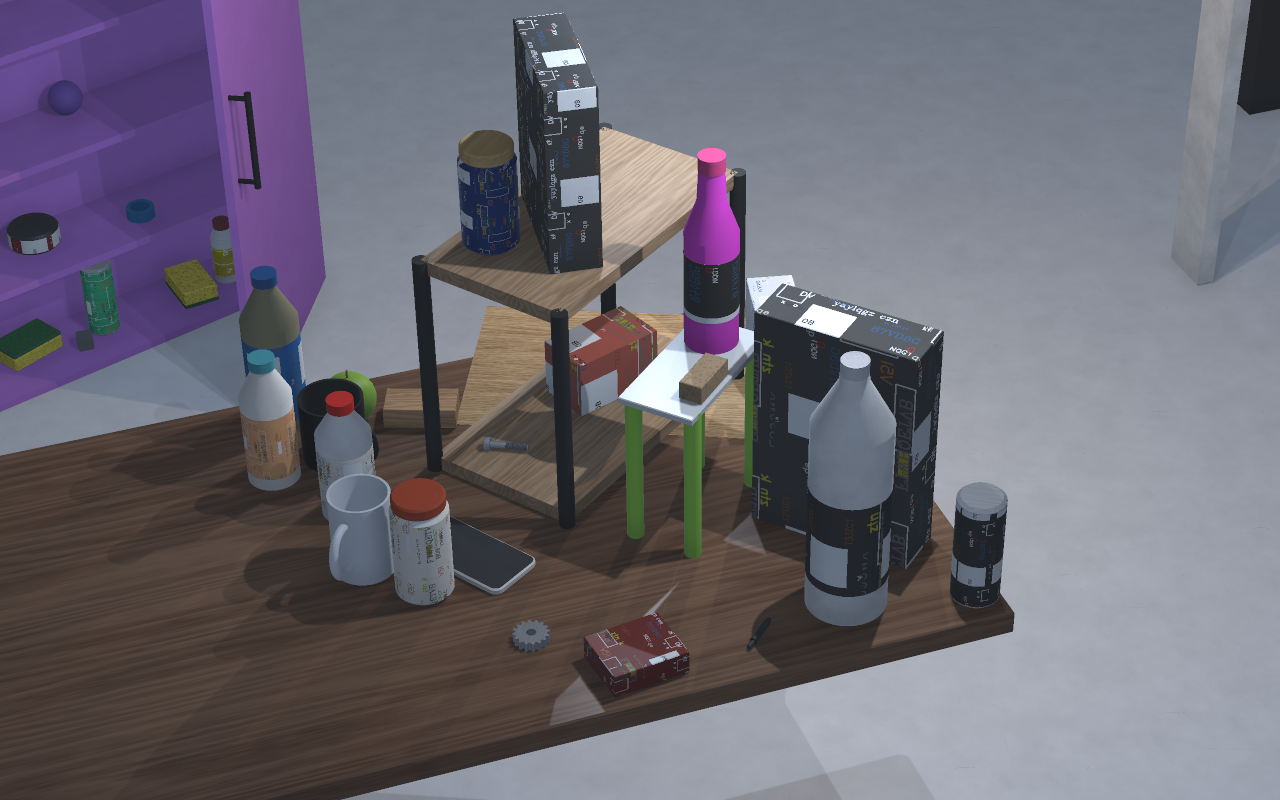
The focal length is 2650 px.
The spot at (676, 250): how much farther than the block at pixel (410, 408)? Round it. Don't use digits.
One hundred sixty-nine centimetres.

Camera-to-bottle at pixel (342, 443) range? Round it. Don't use digits.
Two hundred eighty-seven centimetres.

i need the depth for the phone at pixel (486, 559)
Round it. Don't use digits.
Two hundred eighty-seven centimetres.

Is the spot at (777, 270) nearer the camera than the mug at pixel (360, 529) is? (yes/no)
No.

